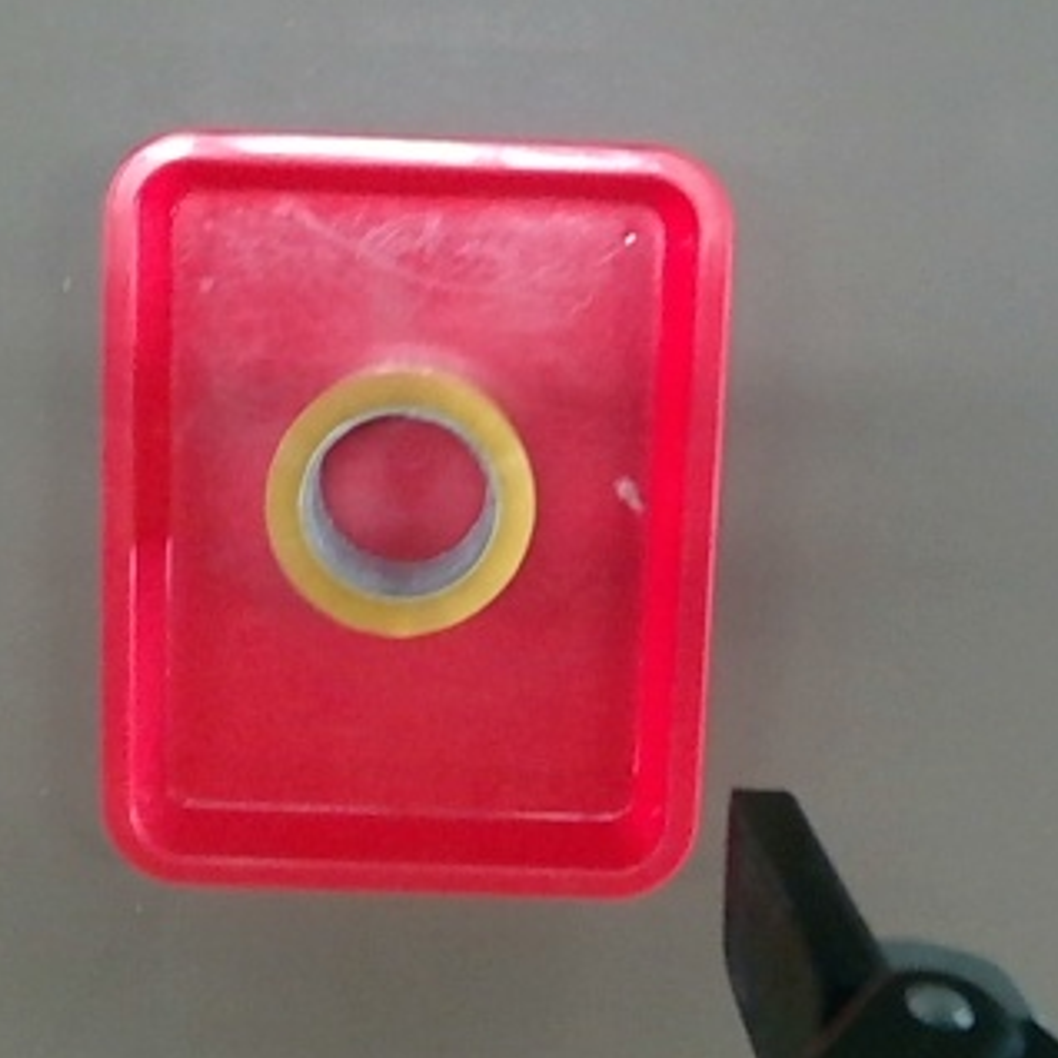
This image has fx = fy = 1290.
teleop here, will the tape near (377,593) fit between the pads at 2 in open?
no
Estimate the distance between the camera and the red tray near (510,753).
around 23.4 in
need width of the red tray near (510,753)
around 10.4 in
